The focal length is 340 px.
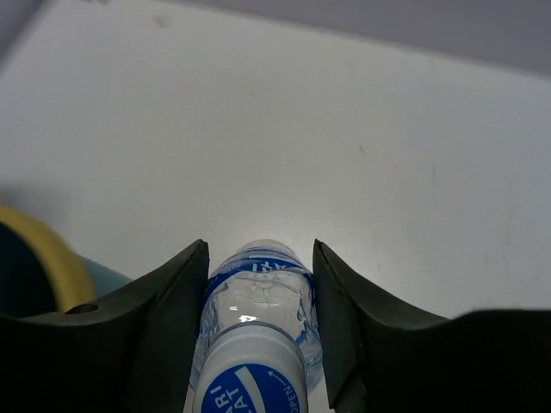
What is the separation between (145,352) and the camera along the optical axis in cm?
7.3

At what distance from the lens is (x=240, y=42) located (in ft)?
2.10

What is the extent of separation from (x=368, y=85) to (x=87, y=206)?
0.51 meters

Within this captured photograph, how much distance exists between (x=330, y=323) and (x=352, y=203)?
0.42m

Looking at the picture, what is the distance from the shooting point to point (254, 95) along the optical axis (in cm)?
59.0

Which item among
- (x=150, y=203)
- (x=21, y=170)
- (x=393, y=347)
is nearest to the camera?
(x=393, y=347)

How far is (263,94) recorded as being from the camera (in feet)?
1.93

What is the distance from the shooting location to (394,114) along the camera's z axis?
1.795 ft

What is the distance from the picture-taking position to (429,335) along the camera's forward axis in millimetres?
42

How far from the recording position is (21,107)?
25.13 inches

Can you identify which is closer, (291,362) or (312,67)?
(291,362)

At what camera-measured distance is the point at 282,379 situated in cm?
8.8

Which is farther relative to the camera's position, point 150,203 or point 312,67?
point 312,67

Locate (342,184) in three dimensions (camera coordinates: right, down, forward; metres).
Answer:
(0.101, -0.041, 0.513)

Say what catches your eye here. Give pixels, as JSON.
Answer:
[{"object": "clear blue-label bottle", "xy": [256, 296]}]

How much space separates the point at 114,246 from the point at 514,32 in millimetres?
670

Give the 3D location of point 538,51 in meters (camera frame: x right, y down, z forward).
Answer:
(0.390, -0.238, 0.495)

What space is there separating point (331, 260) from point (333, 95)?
19.98 inches
